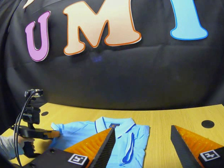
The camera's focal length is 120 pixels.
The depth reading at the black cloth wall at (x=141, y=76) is 0.455m.
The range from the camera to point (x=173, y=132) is 0.122m.
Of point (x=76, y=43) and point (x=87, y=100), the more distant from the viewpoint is point (x=87, y=100).
